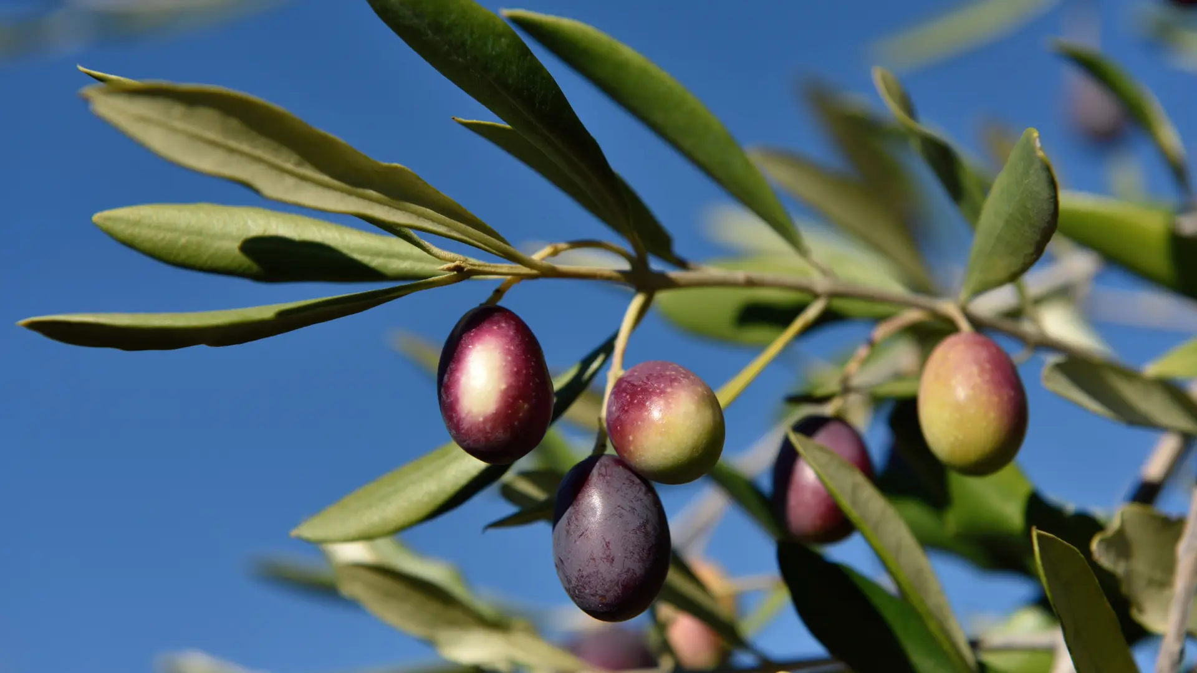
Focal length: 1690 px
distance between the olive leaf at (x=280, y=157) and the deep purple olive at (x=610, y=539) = 68mm
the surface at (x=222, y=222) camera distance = 241mm
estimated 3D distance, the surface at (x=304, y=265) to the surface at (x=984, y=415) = 105mm
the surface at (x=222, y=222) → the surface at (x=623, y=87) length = 70mm
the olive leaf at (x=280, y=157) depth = 213mm
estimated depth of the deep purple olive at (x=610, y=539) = 232mm
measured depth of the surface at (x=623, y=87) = 273mm
